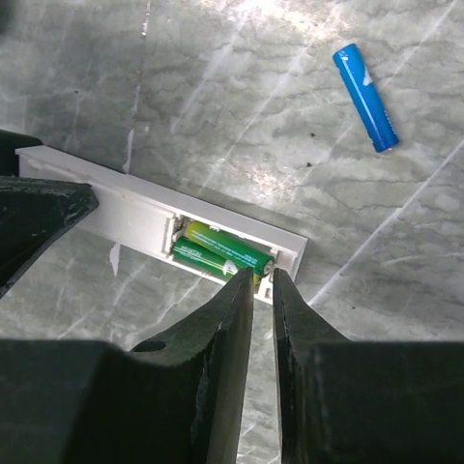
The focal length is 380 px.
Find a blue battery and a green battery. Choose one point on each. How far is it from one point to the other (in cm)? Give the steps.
Blue battery: pixel (349, 60), depth ≈ 14.5 cm
Green battery: pixel (217, 242), depth ≈ 17.0 cm
Gap across the image ≈ 8.9 cm
Depth gap = 17.0 - 14.5 = 2.5 cm
Straight-line distance = √(gap across the image² + depth gap²) = √(8.9² + 2.5²) = 9.2 cm
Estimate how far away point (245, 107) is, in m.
0.172
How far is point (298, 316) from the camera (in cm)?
9.4
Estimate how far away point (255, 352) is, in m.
0.214
